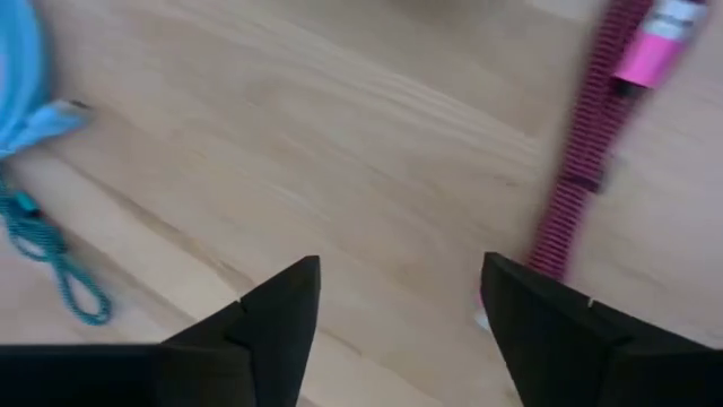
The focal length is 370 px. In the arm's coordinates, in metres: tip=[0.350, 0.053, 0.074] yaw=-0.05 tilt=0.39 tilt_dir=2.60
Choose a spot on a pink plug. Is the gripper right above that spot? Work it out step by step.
Pink plug: at (667, 29)
Where the gripper would land: (439, 217)
Error right in the image ≈ 0.079 m
Error up in the image ≈ 0.077 m
Image right, in the arm's axes = (cos(yaw), sin(yaw)) = (cos(-0.05), sin(-0.05)) = (0.999, -0.050)
Image up, in the arm's axes = (-sin(yaw), cos(yaw)) = (0.050, 0.999)
Move = error right × image right + error up × image up = 0.079 × (0.999, -0.050) + 0.077 × (0.050, 0.999) = (0.083, 0.073) m
New position = tip + move = (0.350, 0.053) + (0.083, 0.073) = (0.433, 0.126) m
Length of the move = √(0.083² + 0.073²) = 0.111 m
Lined up (within 0.02 m)? 0.111 ≥ 0.02, so no
